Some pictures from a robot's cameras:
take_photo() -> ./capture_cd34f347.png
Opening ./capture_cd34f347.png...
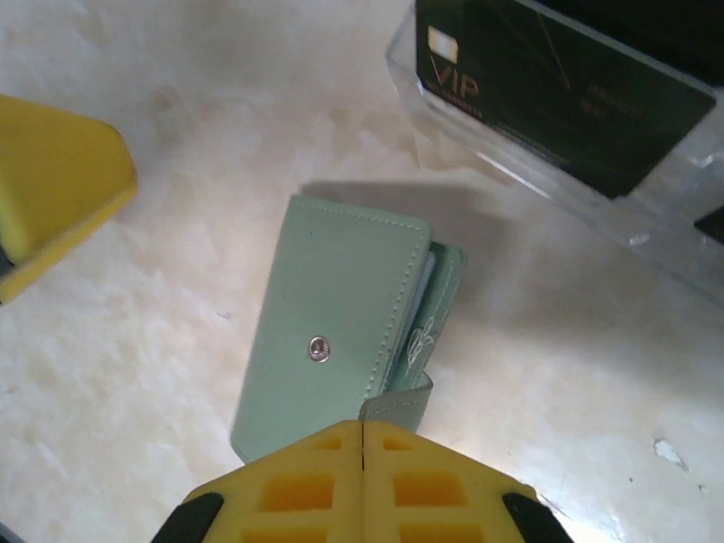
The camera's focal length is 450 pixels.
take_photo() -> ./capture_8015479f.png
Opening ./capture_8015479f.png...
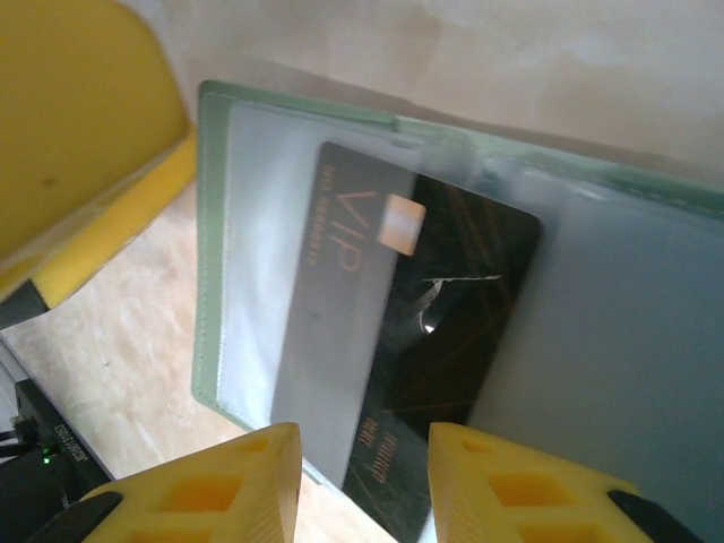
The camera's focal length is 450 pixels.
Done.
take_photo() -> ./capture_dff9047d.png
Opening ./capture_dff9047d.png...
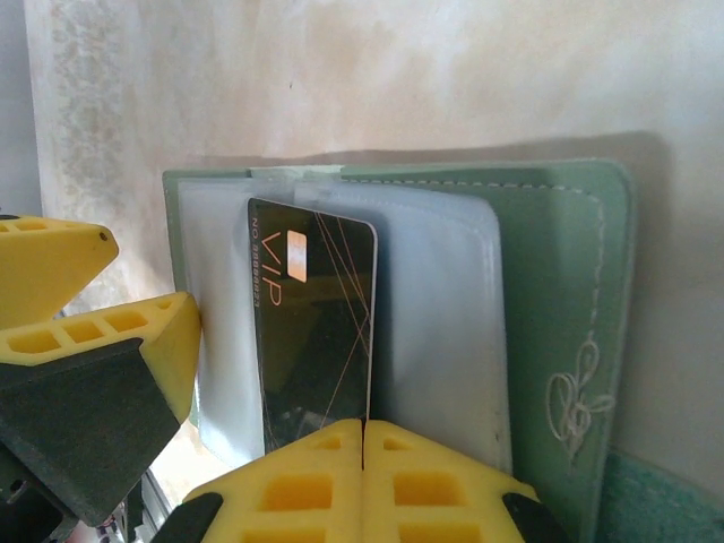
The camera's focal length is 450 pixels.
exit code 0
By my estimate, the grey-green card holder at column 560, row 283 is 2.7 inches from the camera.
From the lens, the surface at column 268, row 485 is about 2.7 inches away.
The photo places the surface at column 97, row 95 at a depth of 10.5 inches.
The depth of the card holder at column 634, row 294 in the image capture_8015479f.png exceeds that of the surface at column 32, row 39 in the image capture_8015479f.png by 1.4 inches.
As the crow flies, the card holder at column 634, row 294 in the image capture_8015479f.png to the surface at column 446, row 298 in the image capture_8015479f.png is 1.3 inches.
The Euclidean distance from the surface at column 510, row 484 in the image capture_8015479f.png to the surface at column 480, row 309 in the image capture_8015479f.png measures 1.3 inches.
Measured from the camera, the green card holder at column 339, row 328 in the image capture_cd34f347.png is 5.9 inches away.
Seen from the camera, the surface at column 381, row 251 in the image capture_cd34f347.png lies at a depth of 5.8 inches.
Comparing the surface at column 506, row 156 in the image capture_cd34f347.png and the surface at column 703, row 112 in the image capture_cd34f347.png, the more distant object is the surface at column 506, row 156 in the image capture_cd34f347.png.
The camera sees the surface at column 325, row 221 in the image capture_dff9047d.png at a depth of 3.8 inches.
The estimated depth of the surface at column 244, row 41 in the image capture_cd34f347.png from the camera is 7.9 inches.
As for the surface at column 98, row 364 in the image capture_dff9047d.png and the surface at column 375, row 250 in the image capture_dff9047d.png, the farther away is the surface at column 98, row 364 in the image capture_dff9047d.png.
